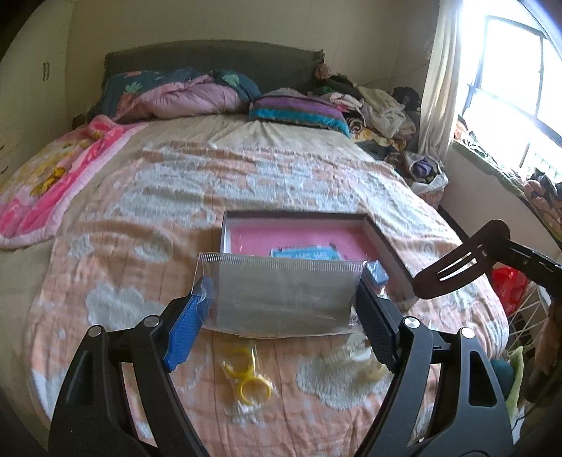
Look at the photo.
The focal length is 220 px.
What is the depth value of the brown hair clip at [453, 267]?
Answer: 13.8 centimeters
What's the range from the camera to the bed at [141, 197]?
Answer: 42.7 centimeters
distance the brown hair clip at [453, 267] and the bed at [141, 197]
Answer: 56.2 centimeters
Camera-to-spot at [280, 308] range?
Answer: 10.2 centimeters
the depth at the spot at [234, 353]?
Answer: 22.1 centimeters
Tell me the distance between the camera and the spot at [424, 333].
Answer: 6.0 centimeters
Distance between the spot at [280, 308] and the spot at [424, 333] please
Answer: 6.8 centimeters
